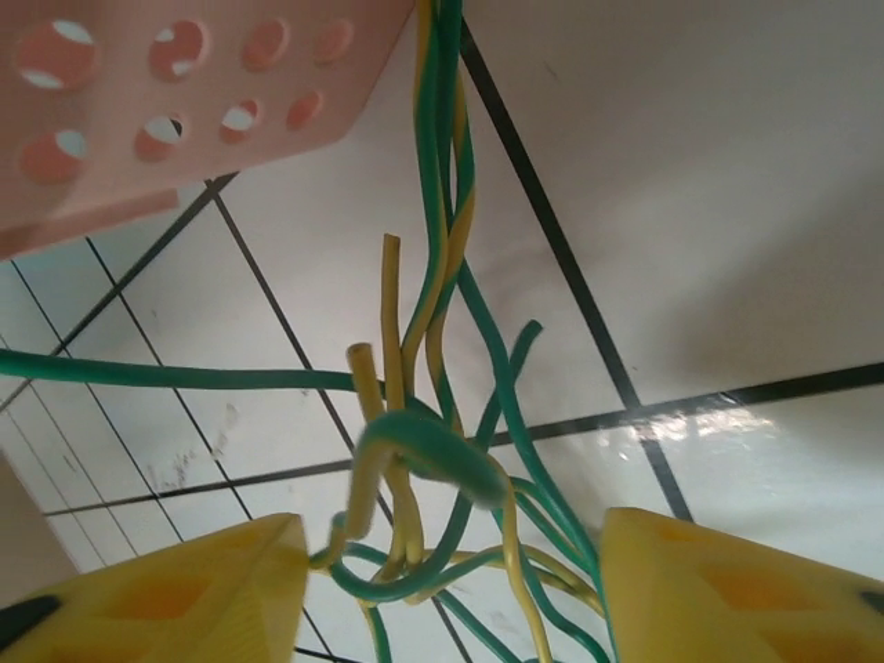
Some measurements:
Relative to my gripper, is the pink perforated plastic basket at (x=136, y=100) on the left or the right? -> left
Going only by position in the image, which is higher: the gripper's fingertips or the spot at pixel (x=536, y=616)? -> the gripper's fingertips
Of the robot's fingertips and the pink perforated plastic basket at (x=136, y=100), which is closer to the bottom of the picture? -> the robot's fingertips
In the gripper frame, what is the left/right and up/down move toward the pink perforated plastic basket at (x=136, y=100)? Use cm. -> left: 4.4 / up: 6.8
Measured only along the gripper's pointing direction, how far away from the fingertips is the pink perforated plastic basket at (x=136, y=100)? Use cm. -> 1.3
